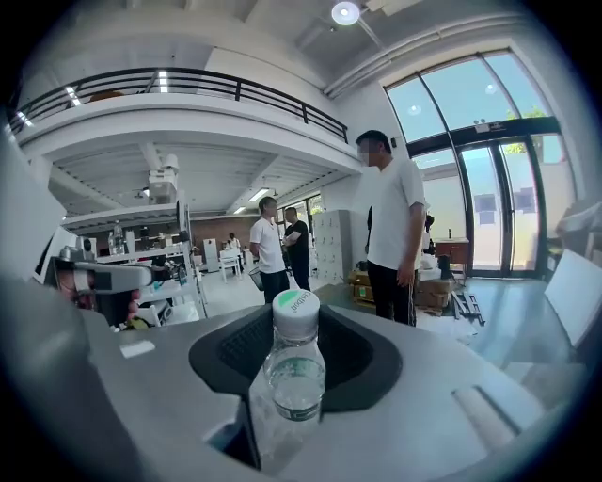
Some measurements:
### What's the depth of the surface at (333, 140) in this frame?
Roughly 2.169 metres from the viewpoint.

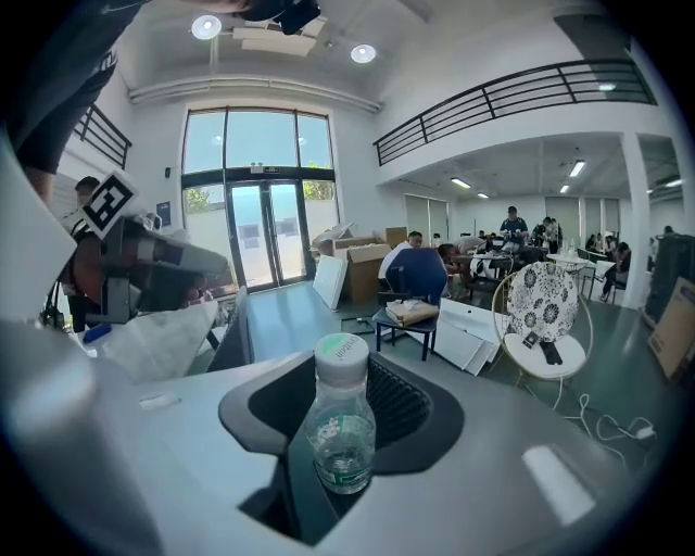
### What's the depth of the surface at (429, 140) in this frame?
Roughly 2.701 metres from the viewpoint.

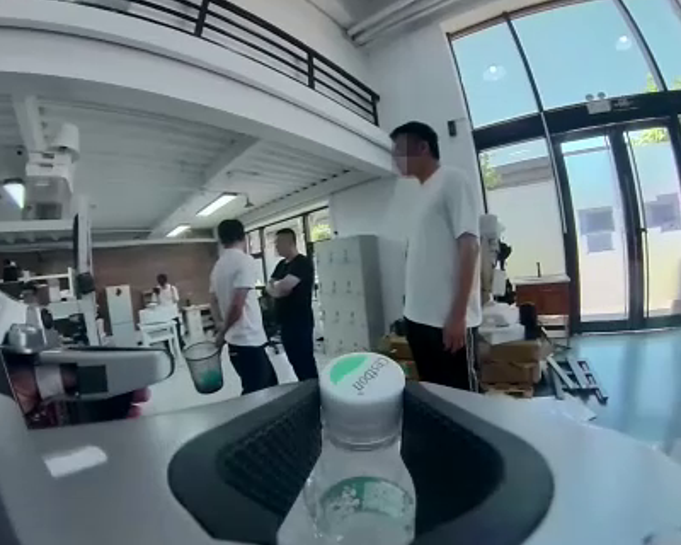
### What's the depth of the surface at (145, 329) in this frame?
Roughly 3.858 metres from the viewpoint.

